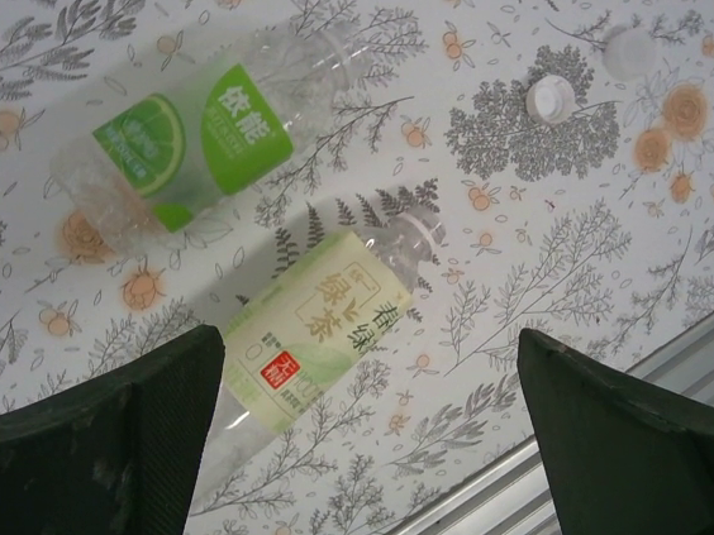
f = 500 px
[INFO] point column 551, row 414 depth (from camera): 11.7 centimeters
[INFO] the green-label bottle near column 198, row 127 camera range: 22.3 centimeters
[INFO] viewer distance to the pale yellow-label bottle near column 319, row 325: 24.3 centimeters
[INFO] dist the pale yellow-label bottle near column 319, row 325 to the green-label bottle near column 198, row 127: 10.7 centimeters
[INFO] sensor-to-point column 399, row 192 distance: 30.7 centimeters
